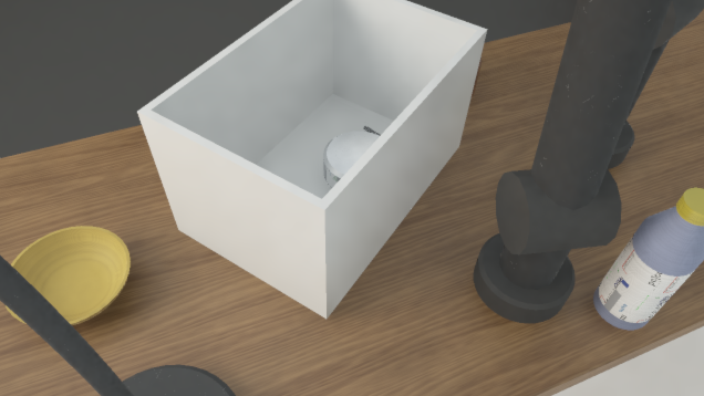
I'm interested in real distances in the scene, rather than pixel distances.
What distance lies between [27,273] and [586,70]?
54.2 centimetres

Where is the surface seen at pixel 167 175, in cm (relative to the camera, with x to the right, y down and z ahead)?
(-17.9, -2.2, 54.4)

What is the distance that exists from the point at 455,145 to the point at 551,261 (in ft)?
0.779

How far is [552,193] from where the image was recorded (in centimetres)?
45.1

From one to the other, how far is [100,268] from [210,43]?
591 mm

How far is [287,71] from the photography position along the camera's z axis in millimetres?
657

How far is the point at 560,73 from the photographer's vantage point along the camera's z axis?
40.7 centimetres

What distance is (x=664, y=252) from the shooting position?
0.468 metres

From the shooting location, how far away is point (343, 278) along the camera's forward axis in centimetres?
54.2

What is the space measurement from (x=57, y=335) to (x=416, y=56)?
0.490m

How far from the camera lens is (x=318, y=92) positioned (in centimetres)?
74.3

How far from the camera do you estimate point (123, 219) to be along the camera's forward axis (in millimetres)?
629

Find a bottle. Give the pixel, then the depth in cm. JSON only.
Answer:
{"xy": [658, 260], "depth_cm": 47.4}

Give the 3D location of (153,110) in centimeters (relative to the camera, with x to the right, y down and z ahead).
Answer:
(-17.6, -7.8, 49.8)

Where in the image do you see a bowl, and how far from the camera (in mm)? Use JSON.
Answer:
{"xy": [75, 270], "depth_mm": 578}

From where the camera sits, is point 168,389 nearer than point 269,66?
Yes

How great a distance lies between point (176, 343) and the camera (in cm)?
53.2
